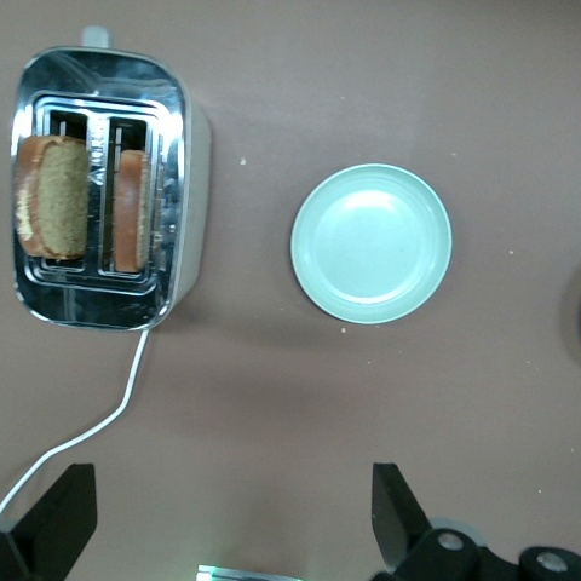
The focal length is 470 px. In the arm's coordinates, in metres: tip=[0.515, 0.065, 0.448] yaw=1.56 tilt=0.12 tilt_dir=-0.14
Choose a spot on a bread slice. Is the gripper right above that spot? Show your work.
Bread slice: at (52, 162)
Going straight down, the gripper lands at: (263, 269)
Error right in the image: about -0.167 m
Error up in the image: about 0.126 m
Image right, in the arm's axes = (cos(yaw), sin(yaw)) = (cos(1.56), sin(1.56)) = (0.011, 1.000)
Image up, in the arm's axes = (-sin(yaw), cos(yaw)) = (-1.000, 0.011)
Move = error right * image right + error up * image up = -0.167 * (0.011, 1.000) + 0.126 * (-1.000, 0.011) = (-0.128, -0.166) m
New position = tip + move = (0.515, 0.065) + (-0.128, -0.166) = (0.387, -0.101) m
Length of the move = sqrt((-0.128)^2 + (-0.166)^2) = 0.210 m
Lined up (within 0.02 m)? 0.210 >= 0.02, so no
